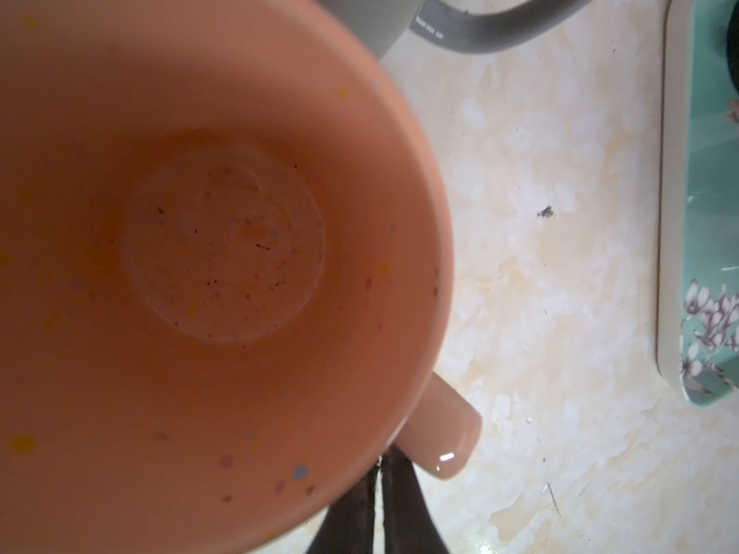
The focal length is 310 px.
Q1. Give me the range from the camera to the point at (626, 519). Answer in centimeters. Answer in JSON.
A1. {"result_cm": 26.2}

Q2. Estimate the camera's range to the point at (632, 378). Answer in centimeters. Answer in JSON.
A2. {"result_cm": 23.9}

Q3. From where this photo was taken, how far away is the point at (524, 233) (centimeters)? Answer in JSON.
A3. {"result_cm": 18.4}

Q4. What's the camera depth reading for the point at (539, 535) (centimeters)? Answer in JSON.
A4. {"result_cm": 22.7}

